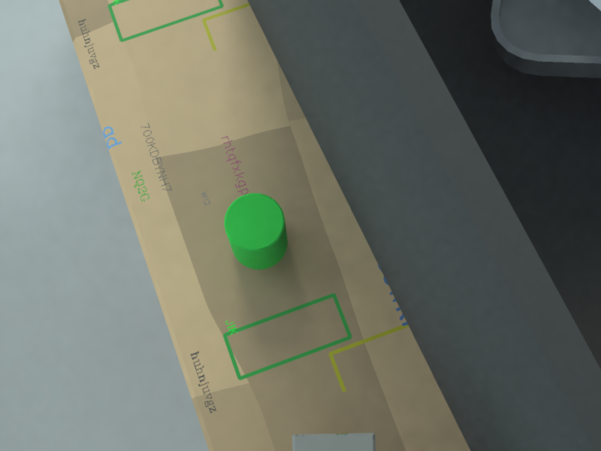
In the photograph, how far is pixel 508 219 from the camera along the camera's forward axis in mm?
246

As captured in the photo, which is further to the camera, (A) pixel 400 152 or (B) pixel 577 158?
(B) pixel 577 158

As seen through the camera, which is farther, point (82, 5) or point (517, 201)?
point (82, 5)

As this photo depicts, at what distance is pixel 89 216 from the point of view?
119.1cm

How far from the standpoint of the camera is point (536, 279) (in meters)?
0.24

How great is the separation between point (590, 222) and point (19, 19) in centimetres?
101.7

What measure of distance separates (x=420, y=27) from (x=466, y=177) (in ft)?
0.69

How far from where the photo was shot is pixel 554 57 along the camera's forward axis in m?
0.38

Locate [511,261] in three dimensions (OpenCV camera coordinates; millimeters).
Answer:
(52, 9, 243)

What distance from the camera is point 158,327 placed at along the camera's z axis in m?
1.15

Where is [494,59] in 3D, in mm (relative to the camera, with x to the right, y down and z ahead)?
(88, -75, 441)

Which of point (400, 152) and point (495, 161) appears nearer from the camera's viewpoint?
point (400, 152)

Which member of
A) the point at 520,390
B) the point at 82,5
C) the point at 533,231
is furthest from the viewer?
the point at 82,5

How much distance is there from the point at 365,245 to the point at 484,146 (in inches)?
2.71

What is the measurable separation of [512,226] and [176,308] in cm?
20.3

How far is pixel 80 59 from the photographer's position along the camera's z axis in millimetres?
451

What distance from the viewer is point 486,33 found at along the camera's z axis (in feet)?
1.46

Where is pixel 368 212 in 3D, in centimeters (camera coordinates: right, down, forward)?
(2.7, -0.5, 38.7)

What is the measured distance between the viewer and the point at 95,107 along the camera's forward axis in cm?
44.4

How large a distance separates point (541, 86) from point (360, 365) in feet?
0.49

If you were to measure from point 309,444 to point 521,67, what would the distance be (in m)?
0.18

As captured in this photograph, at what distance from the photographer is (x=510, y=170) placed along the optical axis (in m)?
0.43

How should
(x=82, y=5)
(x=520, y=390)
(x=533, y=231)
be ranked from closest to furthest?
(x=520, y=390), (x=533, y=231), (x=82, y=5)
